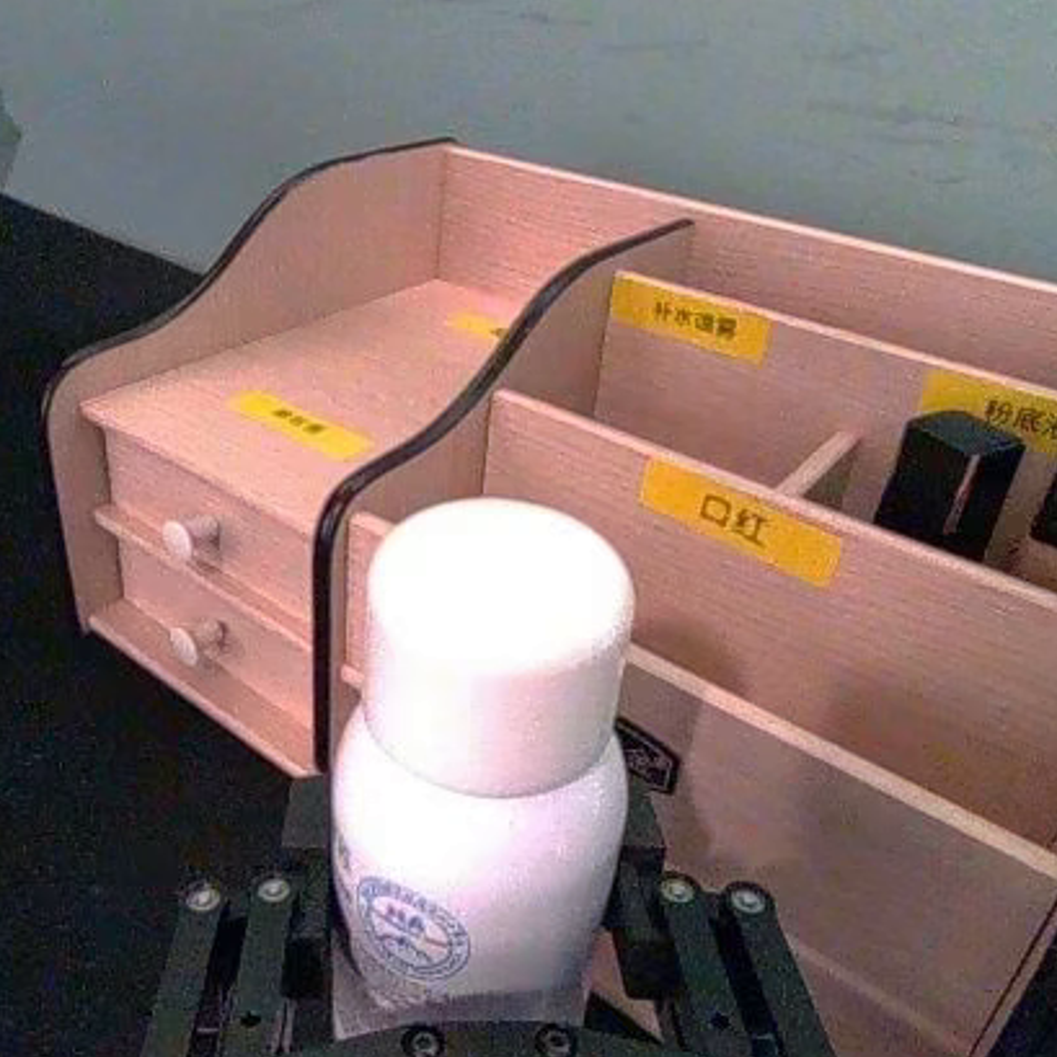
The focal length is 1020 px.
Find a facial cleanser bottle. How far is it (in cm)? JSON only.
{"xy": [481, 776], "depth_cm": 12.1}
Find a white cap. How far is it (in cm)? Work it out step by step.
Position in the image: (497, 598)
Edge pixels: (494, 795), (503, 500)
Span in the image = √((503 - 494)² + (795 - 500)²) = 295 px
Actual span ≈ 3.6 cm
Depth = focal length · actual span / span in the image = 1020 · 3.6 / 295 = 12.4 cm
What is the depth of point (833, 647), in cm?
23.7
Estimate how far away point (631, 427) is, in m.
0.323
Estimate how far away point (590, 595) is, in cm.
11.8
